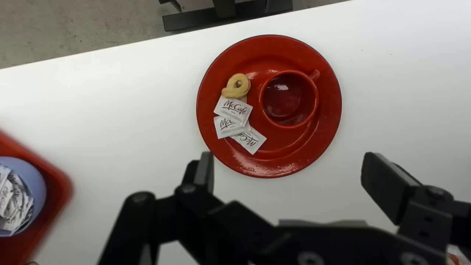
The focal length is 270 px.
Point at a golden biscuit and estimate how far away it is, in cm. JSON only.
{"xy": [230, 92], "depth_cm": 48.7}
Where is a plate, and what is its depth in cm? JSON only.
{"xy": [323, 139], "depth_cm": 50.2}
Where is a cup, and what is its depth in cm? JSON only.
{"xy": [289, 96], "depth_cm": 49.6}
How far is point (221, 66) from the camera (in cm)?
48.3
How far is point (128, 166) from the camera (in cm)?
54.7
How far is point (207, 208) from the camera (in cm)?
10.2
